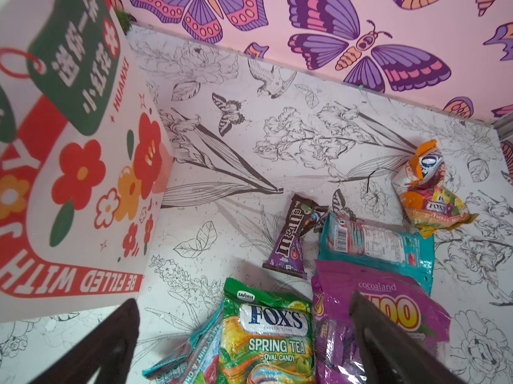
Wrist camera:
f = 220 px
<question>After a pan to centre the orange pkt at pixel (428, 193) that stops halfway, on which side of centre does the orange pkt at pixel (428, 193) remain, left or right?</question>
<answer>Right</answer>
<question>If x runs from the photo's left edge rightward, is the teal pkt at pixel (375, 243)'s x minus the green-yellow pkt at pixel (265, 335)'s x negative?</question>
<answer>No</answer>
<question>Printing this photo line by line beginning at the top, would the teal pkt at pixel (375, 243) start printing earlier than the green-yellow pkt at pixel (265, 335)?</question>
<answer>Yes</answer>
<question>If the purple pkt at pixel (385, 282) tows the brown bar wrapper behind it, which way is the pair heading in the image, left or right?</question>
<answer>Right</answer>
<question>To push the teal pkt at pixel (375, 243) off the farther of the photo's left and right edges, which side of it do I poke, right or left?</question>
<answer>Right</answer>
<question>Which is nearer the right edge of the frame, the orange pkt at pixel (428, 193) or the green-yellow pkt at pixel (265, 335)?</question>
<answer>The orange pkt</answer>
